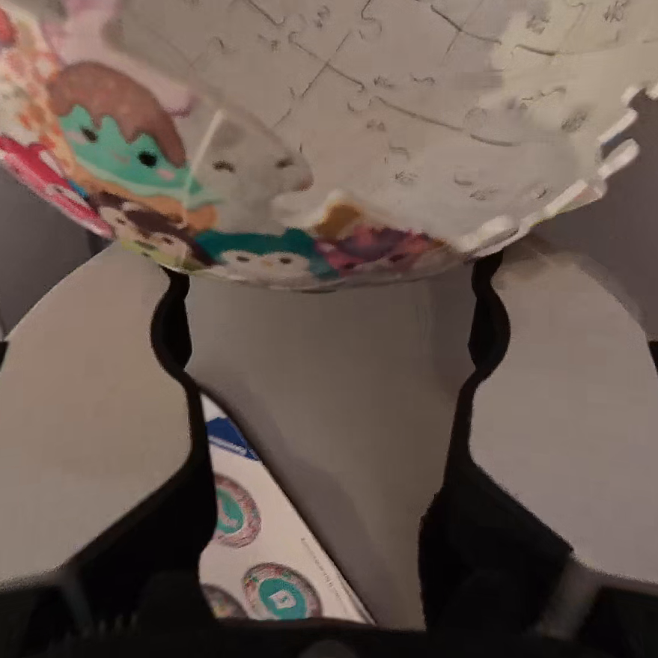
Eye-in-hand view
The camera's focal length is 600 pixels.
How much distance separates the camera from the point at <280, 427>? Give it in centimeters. 29 centimeters
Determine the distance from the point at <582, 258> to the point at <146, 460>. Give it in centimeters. 15 centimeters
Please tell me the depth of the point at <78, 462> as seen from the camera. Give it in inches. 3 inches
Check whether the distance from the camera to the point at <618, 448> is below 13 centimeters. yes
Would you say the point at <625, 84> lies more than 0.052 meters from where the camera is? yes
